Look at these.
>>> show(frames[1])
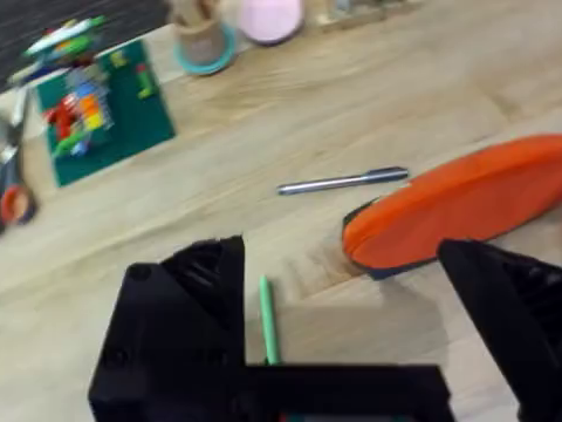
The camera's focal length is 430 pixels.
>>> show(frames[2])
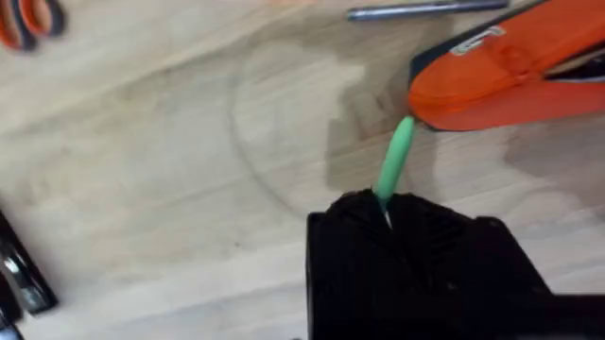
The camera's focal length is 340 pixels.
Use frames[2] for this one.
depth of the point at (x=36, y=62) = 389 millimeters
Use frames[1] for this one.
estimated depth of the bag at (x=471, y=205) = 382 millimeters
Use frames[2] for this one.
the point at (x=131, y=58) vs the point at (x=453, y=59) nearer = The point at (x=453, y=59)
